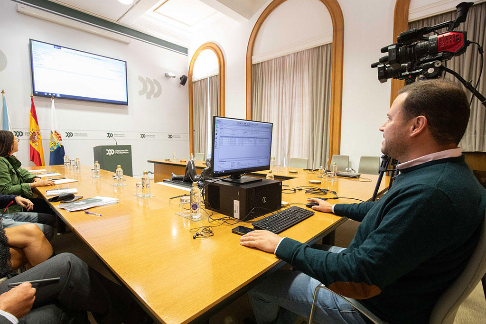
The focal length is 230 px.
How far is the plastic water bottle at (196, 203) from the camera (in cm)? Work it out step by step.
Edge pixels: (195, 181), (195, 220)
Real span ≈ 20.8 cm
Apparent span = 220 − 181 = 39 px
Distance from the camera = focal length × real span ÷ apparent span = 230 × 20.8 ÷ 39 = 122.7 cm
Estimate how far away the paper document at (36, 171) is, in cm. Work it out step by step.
Edge pixels: (28, 171), (46, 170)
Real span ≈ 26.1 cm
Apparent span = √((46 − 28)² + (171 − 170)²) = 18 px
Distance from the camera = focal length × real span ÷ apparent span = 230 × 26.1 ÷ 18 = 333.5 cm
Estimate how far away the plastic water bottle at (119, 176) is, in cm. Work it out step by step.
Edge pixels: (118, 165), (120, 186)
Real span ≈ 21.2 cm
Apparent span = √((120 − 118)² + (186 − 165)²) = 21 px
Distance from the camera = focal length × real span ÷ apparent span = 230 × 21.2 ÷ 21 = 232.2 cm
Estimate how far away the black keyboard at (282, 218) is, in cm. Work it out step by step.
Edge pixels: (255, 229), (306, 209)
Real span ≈ 27.6 cm
Apparent span = √((306 − 255)² + (229 − 209)²) = 55 px
Distance from the camera = focal length × real span ÷ apparent span = 230 × 27.6 ÷ 55 = 115.4 cm
